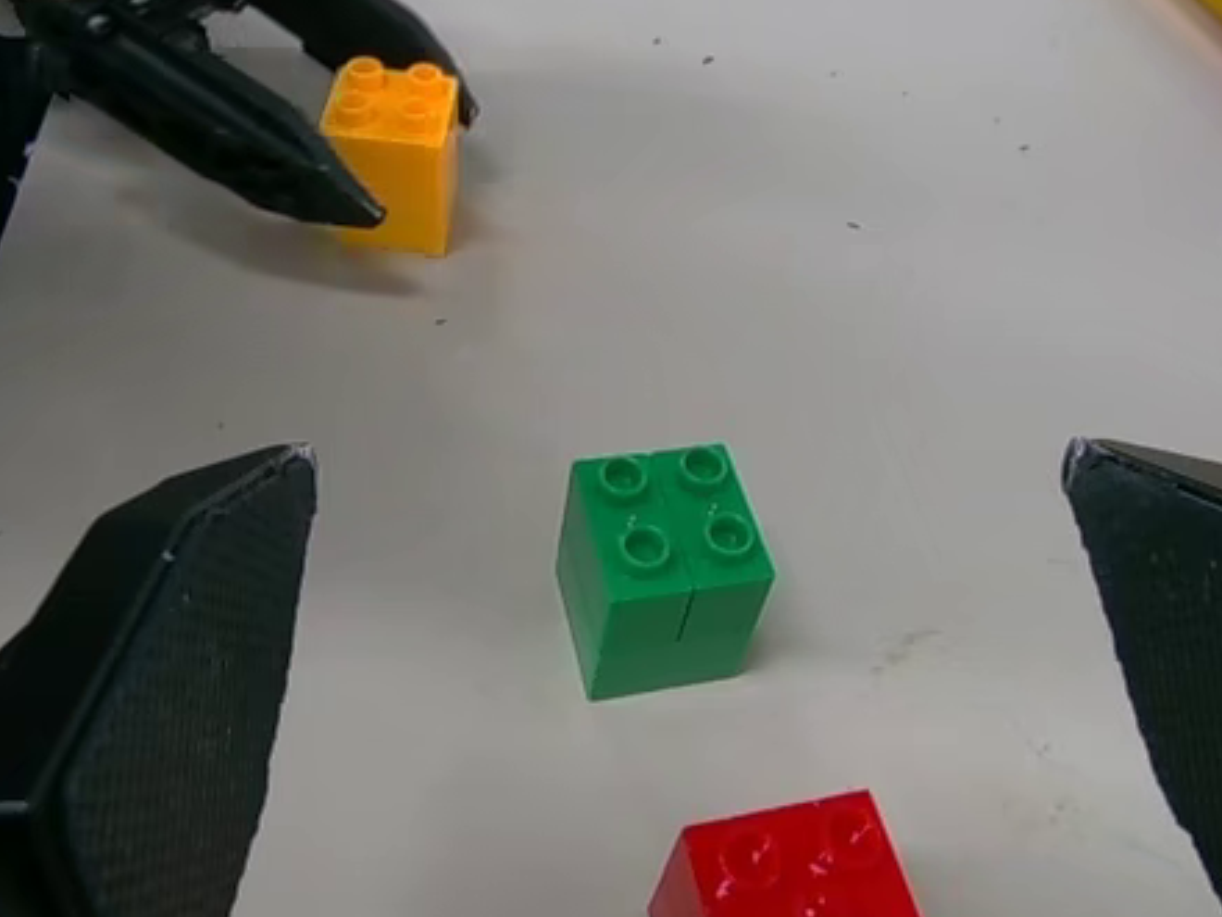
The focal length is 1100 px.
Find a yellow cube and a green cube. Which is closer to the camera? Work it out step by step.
Yellow cube: pixel (390, 123), depth ≈ 26.5 cm
Green cube: pixel (667, 573), depth ≈ 18.8 cm
Depths: 18.8 < 26.5
Closer to the camera: green cube
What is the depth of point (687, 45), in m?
0.361
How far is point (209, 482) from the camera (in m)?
0.086
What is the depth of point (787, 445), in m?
0.252
